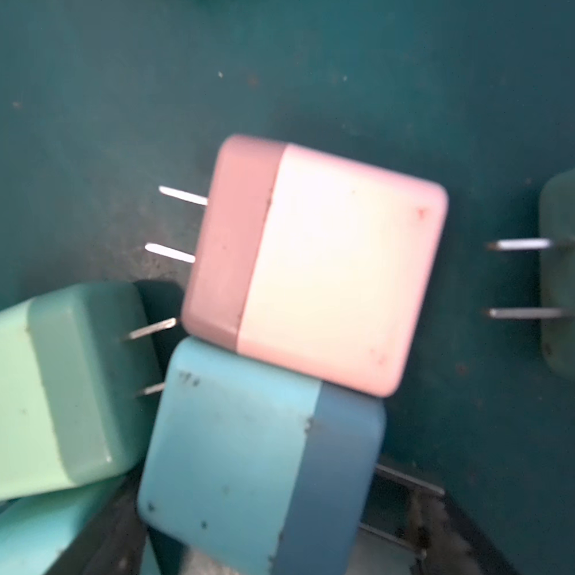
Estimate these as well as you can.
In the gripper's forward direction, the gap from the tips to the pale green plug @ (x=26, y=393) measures 0.3 in.
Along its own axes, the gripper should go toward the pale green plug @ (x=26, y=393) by 2.4 in left and 1.1 in up.
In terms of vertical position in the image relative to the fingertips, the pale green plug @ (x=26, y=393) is further up.
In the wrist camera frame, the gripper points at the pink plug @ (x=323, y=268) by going up.
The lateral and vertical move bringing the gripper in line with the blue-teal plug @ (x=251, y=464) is 0.3 in left and 1.0 in up.
